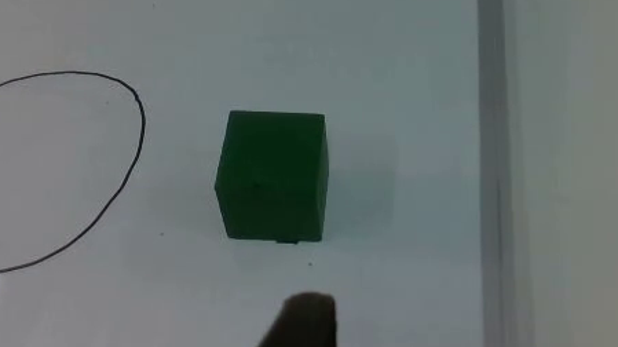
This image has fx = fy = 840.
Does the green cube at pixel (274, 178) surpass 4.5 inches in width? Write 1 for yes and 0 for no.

0

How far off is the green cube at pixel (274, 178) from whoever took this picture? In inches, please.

About 15.9 inches.

